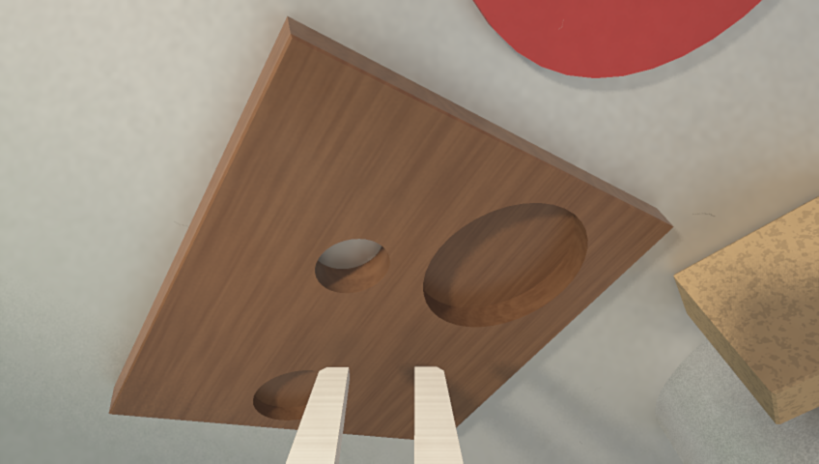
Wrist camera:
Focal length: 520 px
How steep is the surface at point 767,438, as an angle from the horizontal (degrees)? approx. 90°
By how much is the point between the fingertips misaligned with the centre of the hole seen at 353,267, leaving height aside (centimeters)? approx. 1.8cm
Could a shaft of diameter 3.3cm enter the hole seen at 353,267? no
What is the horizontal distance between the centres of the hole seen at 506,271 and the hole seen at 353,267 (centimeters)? approx. 4.5cm
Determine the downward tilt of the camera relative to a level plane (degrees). approx. 46°
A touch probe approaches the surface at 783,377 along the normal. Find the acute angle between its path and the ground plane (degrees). approx. 0°
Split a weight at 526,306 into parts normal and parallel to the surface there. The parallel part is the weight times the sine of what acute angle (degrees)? approx. 90°
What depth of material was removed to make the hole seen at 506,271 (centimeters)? approx. 0.8cm
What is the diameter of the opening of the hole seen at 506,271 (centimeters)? approx. 5.0cm
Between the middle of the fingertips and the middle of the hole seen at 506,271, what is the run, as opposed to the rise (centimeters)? approx. 4.1cm
